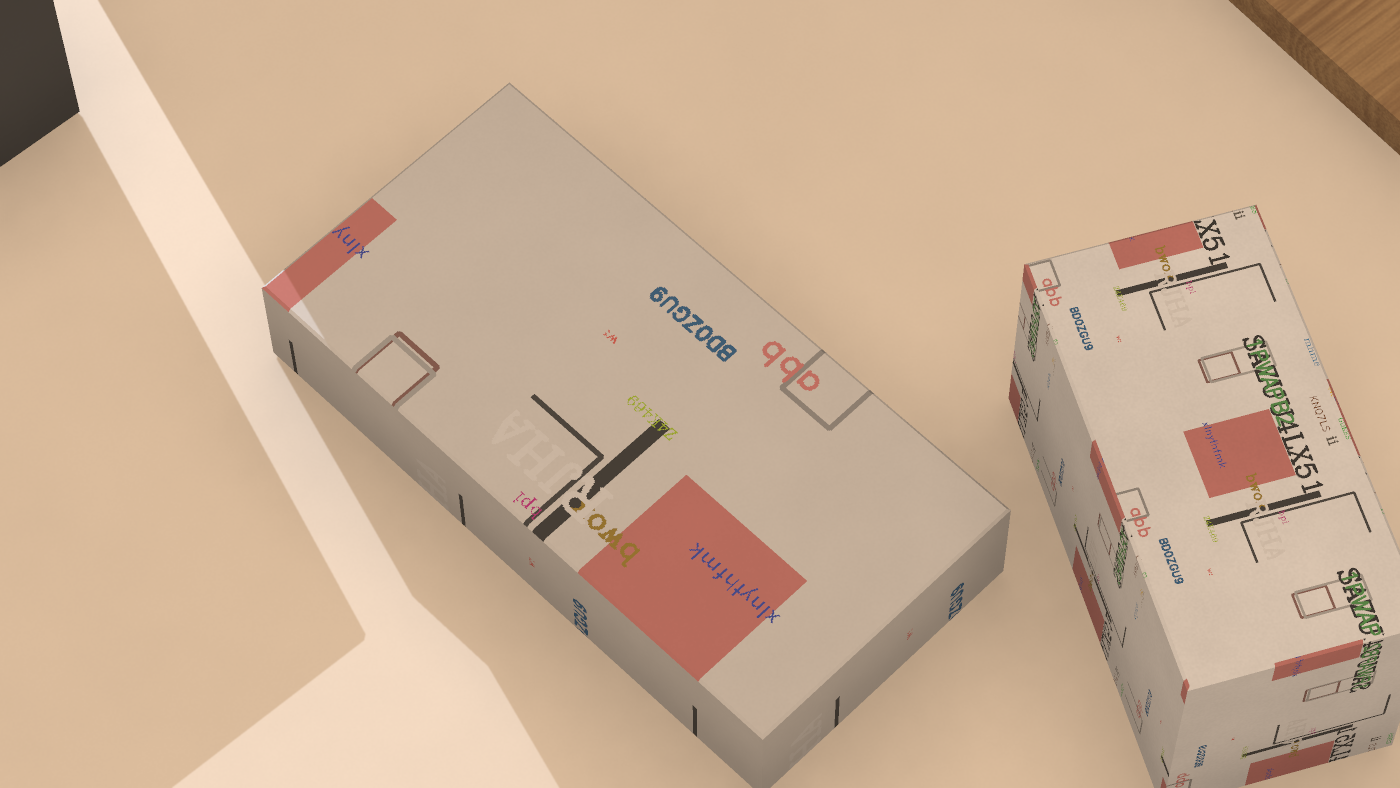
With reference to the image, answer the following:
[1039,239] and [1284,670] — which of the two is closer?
[1284,670]

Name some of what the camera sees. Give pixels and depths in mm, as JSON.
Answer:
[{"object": "box", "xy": [637, 434], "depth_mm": 1133}]

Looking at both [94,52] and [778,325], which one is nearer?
[778,325]

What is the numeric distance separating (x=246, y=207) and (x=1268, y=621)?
319mm

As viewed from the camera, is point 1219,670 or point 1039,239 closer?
point 1219,670

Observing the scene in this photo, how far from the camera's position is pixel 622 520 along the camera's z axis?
112.1 cm

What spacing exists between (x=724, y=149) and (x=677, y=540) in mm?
146

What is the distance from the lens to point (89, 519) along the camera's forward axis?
116.3cm

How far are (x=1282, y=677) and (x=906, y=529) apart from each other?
0.357 feet

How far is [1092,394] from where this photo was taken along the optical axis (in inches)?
43.18

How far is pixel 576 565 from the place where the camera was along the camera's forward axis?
111.5 centimetres

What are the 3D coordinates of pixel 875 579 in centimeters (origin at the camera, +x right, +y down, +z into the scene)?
(4.5, 4.7, 111.2)

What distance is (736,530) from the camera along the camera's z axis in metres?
1.12

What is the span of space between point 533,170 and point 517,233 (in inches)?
0.79

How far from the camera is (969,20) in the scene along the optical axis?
1238mm

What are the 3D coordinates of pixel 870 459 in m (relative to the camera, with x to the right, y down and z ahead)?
(0.044, 0.017, 1.129)

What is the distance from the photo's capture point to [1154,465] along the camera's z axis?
1.09 meters

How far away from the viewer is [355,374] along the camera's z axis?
3.755 ft
